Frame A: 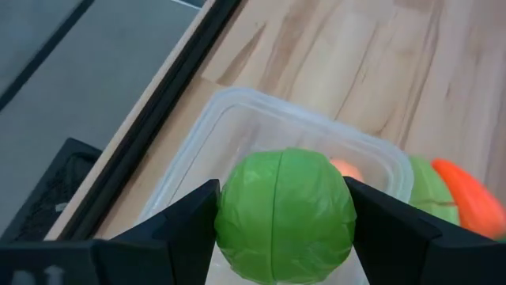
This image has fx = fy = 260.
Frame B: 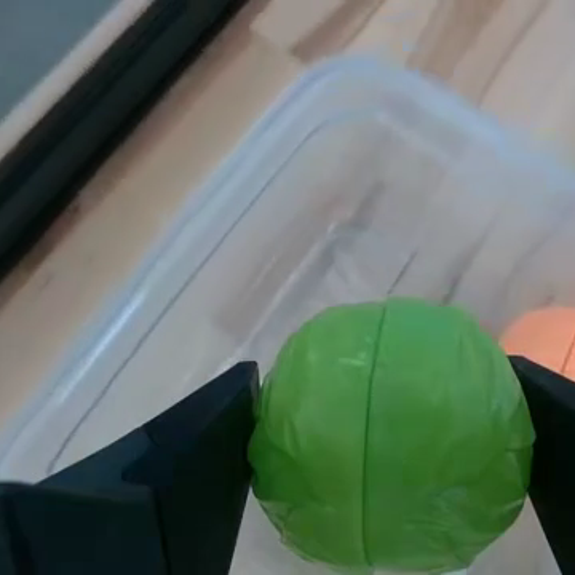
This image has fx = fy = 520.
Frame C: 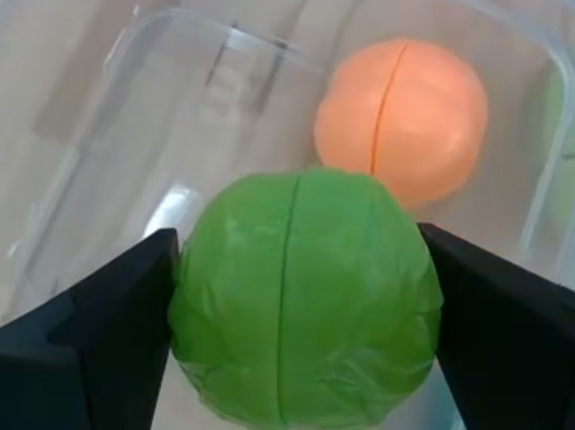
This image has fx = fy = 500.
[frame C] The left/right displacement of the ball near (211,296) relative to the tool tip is 1.6 cm to the left.
